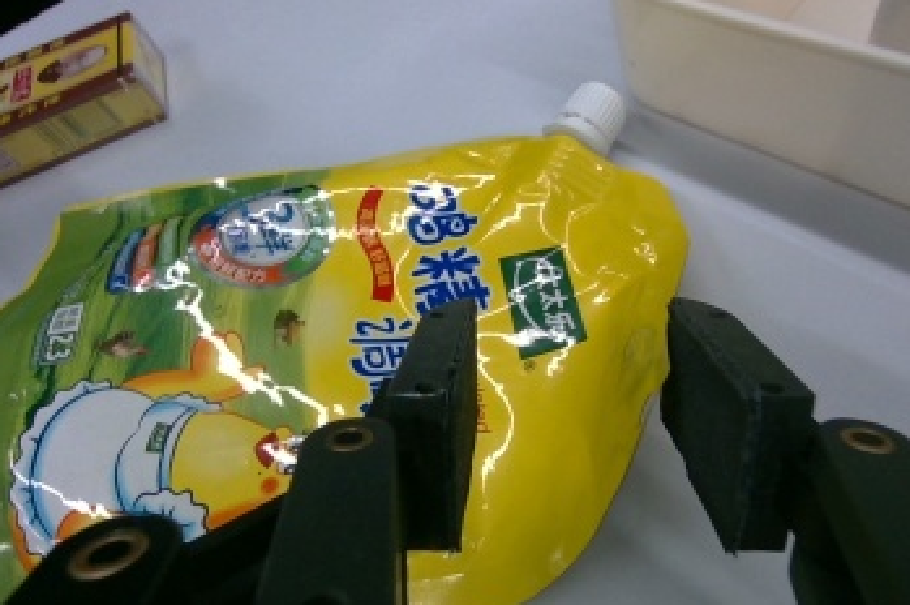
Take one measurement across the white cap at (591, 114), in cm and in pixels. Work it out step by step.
Actual span ≈ 1.9 cm
Edges: (567, 105), (622, 126)
Span in the image = √((622 − 567)² + (126 − 105)²) = 59 px
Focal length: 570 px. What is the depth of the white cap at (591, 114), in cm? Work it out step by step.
Distance = focal length × actual span / span in the image = 570 × 1.9 / 59 = 18.4 cm
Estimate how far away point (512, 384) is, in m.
0.149
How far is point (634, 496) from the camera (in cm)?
13.5
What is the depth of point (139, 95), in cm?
24.7
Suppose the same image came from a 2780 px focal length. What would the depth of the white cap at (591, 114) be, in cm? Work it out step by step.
Distance = focal length × actual span / span in the image = 2780 × 1.9 / 59 = 89.5 cm
